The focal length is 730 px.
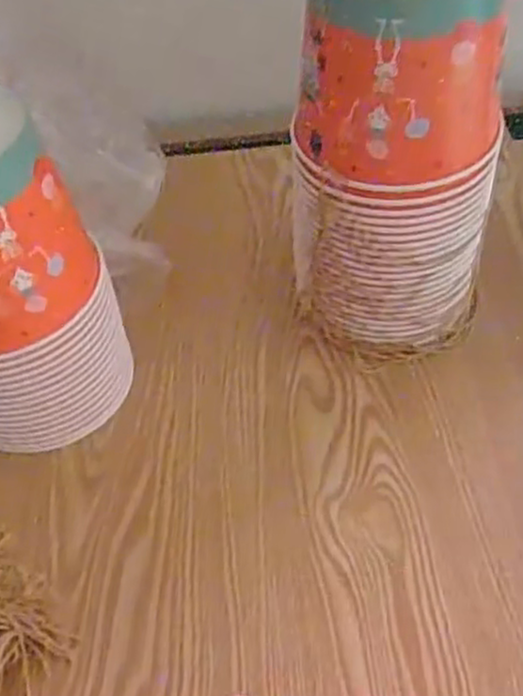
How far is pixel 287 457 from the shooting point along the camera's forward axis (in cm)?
58.9

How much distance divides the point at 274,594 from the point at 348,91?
1.159 feet

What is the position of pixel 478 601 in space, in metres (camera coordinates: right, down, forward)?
(0.152, 0.178, 0.506)

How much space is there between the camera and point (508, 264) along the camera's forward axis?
73.4cm

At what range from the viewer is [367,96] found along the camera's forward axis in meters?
0.495

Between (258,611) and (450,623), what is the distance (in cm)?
13.3

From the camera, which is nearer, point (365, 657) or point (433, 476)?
point (365, 657)

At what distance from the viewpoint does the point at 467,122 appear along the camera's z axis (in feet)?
1.692

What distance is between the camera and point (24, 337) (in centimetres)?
51.8

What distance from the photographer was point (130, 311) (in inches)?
26.83

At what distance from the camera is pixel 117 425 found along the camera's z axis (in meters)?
0.619

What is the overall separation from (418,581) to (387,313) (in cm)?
22.4

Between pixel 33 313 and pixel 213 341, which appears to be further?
pixel 213 341

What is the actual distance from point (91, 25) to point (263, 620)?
1.962 feet

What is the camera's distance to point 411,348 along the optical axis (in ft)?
2.154

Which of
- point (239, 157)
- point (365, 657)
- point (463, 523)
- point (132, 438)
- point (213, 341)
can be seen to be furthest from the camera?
point (239, 157)

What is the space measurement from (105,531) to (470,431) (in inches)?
12.00

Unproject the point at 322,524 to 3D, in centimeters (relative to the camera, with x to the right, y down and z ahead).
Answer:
(4.6, 13.4, 54.9)

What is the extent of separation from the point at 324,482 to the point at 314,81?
0.299m

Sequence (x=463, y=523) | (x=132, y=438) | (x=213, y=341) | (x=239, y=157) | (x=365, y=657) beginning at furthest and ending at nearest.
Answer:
1. (x=239, y=157)
2. (x=213, y=341)
3. (x=132, y=438)
4. (x=463, y=523)
5. (x=365, y=657)

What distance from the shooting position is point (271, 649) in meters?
0.490

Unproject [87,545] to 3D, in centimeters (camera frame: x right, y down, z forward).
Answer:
(-13.1, 14.9, 54.7)

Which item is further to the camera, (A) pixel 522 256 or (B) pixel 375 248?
(A) pixel 522 256
